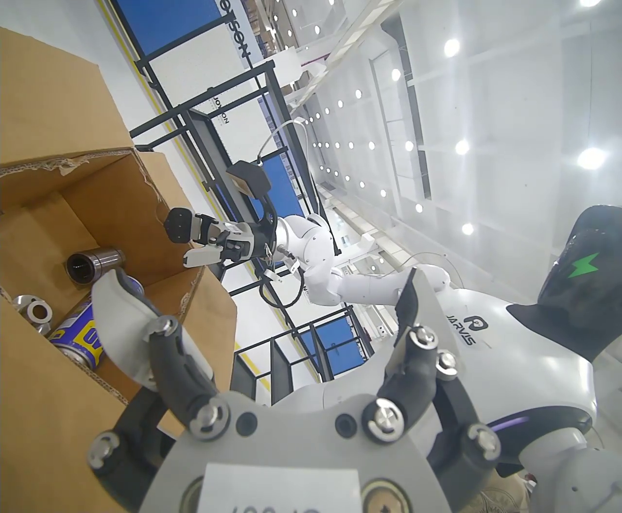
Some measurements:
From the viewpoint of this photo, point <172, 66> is 234.0cm away.
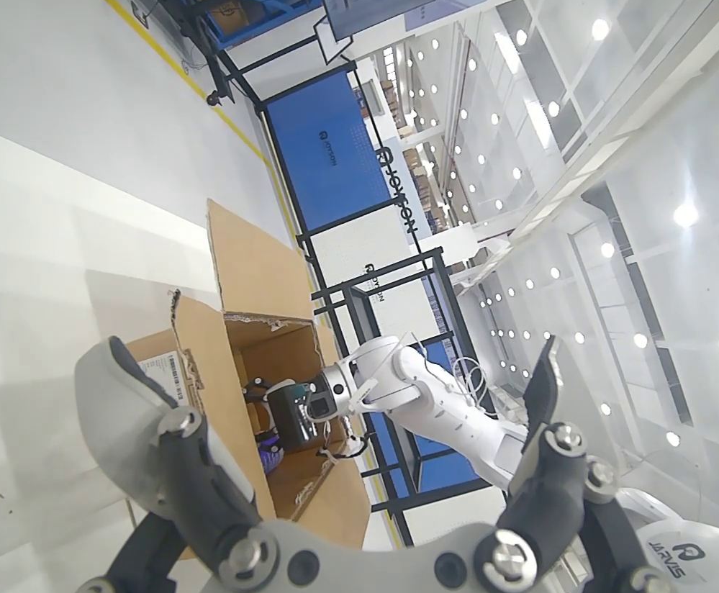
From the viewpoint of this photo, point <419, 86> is 533.2cm away.
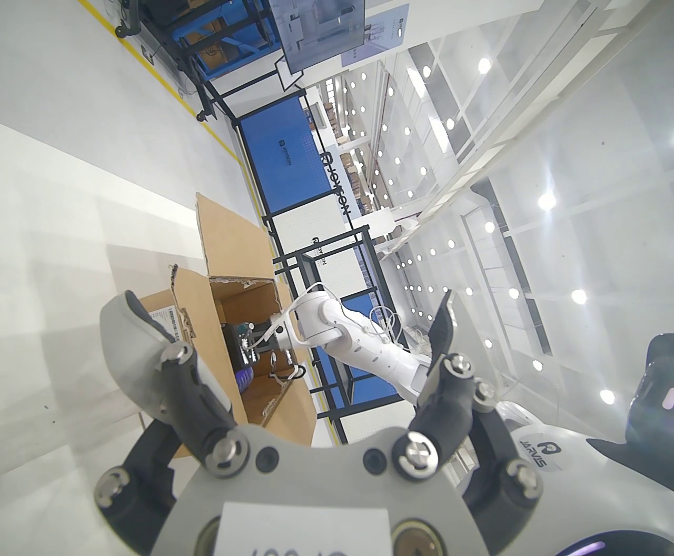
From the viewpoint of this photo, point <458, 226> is 532.9cm away.
